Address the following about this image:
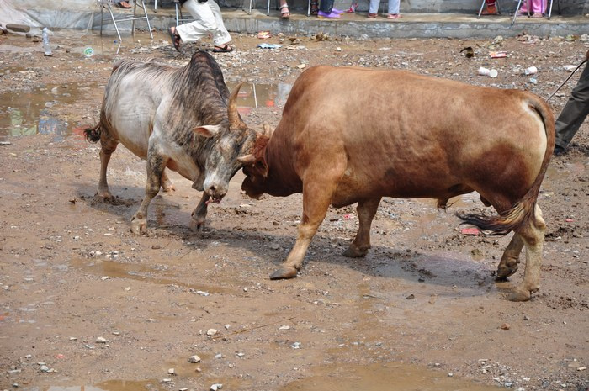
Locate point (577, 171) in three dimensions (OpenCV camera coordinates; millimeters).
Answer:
(2947, -254, 8773)

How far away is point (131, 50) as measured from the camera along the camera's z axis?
13938mm

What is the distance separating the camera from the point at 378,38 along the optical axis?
14.7 m

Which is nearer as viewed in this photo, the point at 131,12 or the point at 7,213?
the point at 7,213

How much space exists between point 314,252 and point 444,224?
1.34 metres

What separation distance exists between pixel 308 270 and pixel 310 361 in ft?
4.94

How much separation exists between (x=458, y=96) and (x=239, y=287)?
2.05 m

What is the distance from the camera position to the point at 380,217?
7.59 metres

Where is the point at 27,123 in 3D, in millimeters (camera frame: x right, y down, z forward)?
(-3189, -864, 10062)

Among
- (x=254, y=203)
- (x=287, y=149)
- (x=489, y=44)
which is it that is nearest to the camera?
(x=287, y=149)

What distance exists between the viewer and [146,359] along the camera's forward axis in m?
4.95

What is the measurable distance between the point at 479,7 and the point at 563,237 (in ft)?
30.6

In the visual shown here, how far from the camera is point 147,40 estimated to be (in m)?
14.6

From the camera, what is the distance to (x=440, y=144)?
566cm

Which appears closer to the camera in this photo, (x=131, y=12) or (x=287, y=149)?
(x=287, y=149)

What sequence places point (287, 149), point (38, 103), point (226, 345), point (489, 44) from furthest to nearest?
point (489, 44)
point (38, 103)
point (287, 149)
point (226, 345)

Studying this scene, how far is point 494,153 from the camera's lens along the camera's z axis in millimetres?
5441

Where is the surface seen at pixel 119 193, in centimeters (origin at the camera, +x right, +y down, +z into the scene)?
(-170, -2, 817)

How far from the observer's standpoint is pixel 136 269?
6371mm

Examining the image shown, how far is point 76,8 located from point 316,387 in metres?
12.6

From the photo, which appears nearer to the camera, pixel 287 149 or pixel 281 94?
pixel 287 149

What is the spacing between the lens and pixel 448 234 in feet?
23.7

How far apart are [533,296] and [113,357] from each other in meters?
2.91
